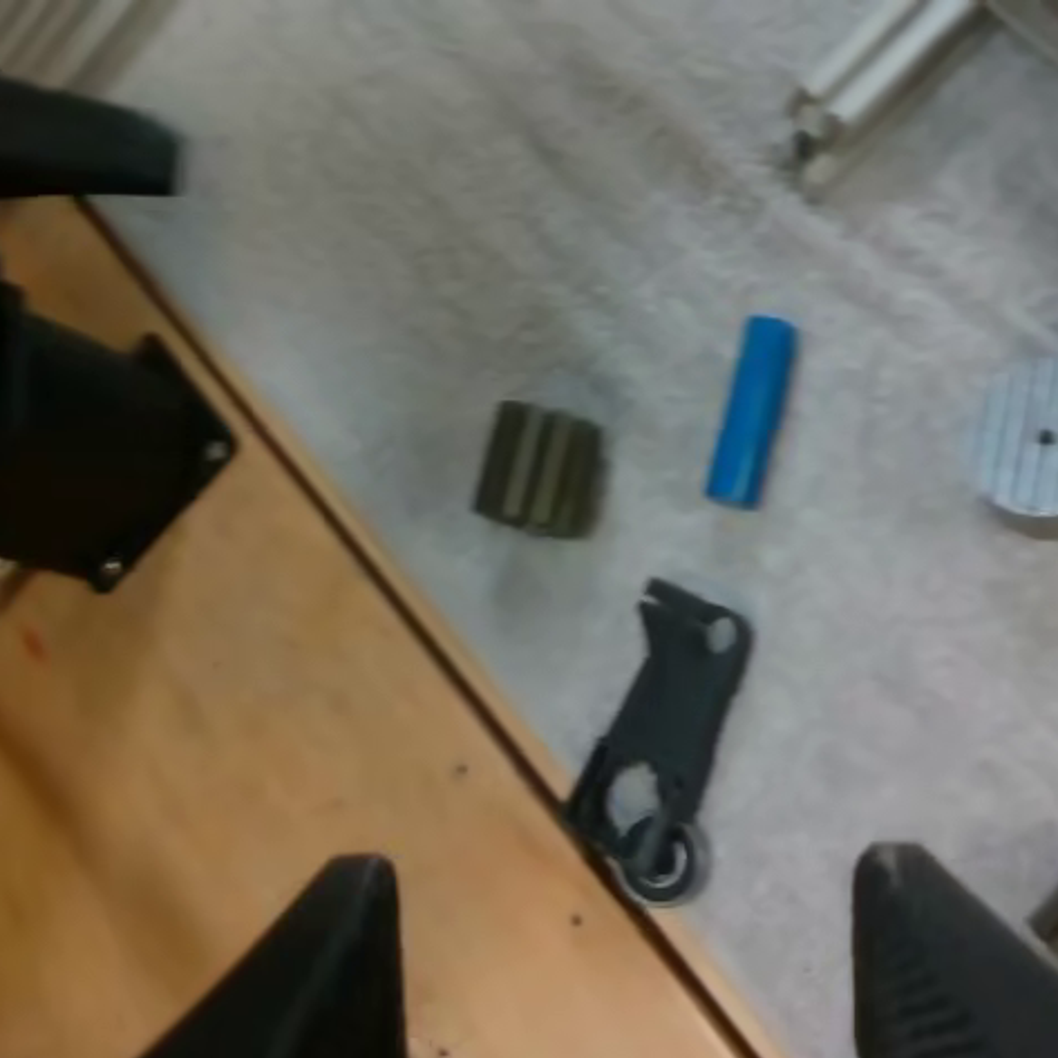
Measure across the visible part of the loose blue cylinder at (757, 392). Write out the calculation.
Physical size ≈ 6.5 cm
Opposite edges: (729, 503), (776, 319)
Size in the image = √((776 - 729)² + (503 - 319)²) = 190 px
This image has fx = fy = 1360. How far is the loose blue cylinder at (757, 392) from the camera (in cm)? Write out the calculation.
Distance = focal length × physical size / size in the image = 1360 × 6.5 / 190 = 46.5 cm
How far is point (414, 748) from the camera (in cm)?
50.9
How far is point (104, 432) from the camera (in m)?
0.539
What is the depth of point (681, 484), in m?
0.484
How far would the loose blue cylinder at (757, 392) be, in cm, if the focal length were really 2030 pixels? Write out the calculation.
Distance = focal length × physical size / size in the image = 2030 × 6.5 / 190 = 69.4 cm
